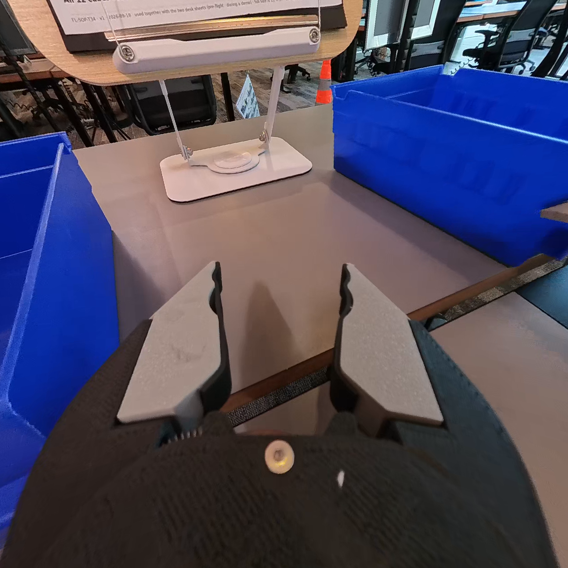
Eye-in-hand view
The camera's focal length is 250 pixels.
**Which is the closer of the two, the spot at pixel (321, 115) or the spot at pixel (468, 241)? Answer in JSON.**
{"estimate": "spot at pixel (468, 241)"}

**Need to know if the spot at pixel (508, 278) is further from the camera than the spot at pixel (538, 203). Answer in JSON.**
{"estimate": true}

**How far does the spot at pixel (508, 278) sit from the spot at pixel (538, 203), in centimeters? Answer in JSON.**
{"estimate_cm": 7.9}

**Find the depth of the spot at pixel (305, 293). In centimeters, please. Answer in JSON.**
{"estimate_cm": 22.8}

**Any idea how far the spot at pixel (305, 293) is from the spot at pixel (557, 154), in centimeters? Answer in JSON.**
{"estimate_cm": 19.7}

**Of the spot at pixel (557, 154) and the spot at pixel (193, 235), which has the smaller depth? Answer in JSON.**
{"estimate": "spot at pixel (557, 154)"}

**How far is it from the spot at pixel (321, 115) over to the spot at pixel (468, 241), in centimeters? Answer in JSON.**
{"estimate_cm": 47.8}

